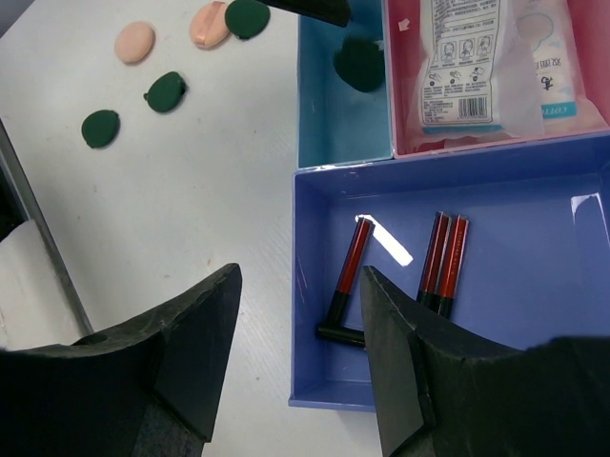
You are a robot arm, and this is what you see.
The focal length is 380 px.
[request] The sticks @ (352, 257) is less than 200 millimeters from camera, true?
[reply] no
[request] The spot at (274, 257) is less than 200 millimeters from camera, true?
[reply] no
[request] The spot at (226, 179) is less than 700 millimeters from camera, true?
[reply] yes
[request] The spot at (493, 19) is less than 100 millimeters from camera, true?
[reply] no
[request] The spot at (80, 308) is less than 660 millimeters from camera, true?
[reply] yes
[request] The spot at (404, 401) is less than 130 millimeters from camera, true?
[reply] yes
